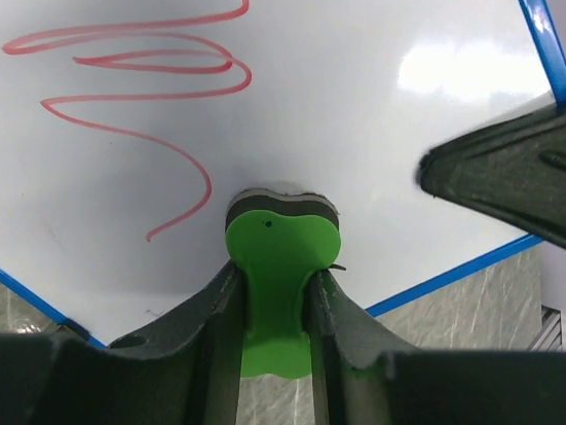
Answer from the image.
<question>Need depth of point (359, 130) from the camera. Tell me briefly.</question>
<answer>Depth: 12.4 cm.</answer>
<question>camera to point (43, 23) distance pls
Tell me briefly.</question>
<answer>Maybe 12.0 cm.</answer>
<question>Compute the depth of point (482, 78) in camera coordinates. Tell me briefly.</question>
<answer>11.3 cm from the camera.</answer>
<question>Work out how far point (406, 295) is from the camera's viewpoint. Tell me briefly.</question>
<answer>Somewhere near 15.8 cm.</answer>
